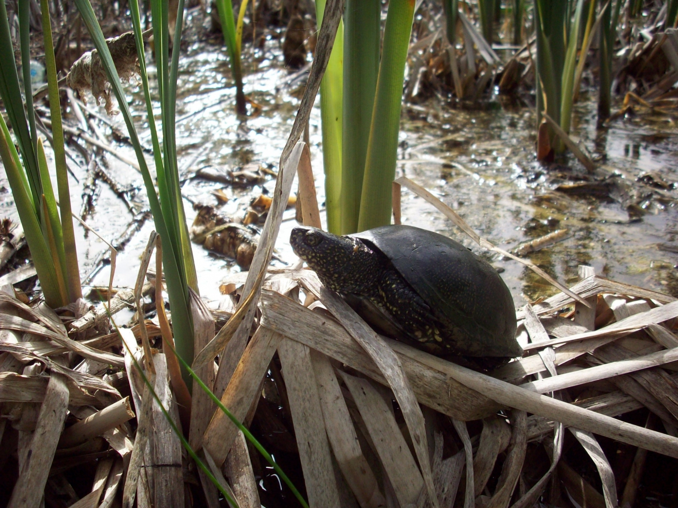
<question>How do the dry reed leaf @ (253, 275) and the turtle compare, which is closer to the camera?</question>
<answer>dry reed leaf</answer>
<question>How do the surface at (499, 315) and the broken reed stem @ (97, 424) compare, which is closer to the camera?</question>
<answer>broken reed stem @ (97, 424)</answer>
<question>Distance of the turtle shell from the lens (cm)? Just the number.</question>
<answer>42.9</answer>
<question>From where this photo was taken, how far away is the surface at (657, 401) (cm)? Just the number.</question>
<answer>41.8</answer>
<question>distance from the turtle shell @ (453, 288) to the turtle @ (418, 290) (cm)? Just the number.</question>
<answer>2.7</answer>
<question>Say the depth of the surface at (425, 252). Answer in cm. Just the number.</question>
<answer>43.6</answer>
